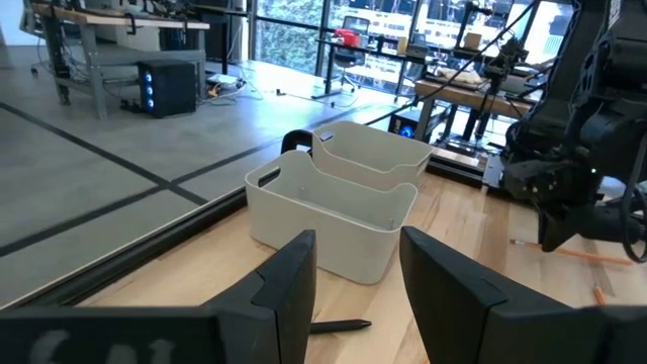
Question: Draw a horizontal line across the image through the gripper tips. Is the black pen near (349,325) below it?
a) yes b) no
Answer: a)

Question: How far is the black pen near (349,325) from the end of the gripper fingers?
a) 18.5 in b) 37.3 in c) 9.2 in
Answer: c)

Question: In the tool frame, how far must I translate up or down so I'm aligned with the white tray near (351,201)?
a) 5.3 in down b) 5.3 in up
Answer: a)

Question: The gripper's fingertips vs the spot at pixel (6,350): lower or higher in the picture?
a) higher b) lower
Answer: a)

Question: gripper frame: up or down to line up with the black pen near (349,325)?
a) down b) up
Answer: a)

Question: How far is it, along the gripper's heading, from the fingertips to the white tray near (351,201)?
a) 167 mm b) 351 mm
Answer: b)

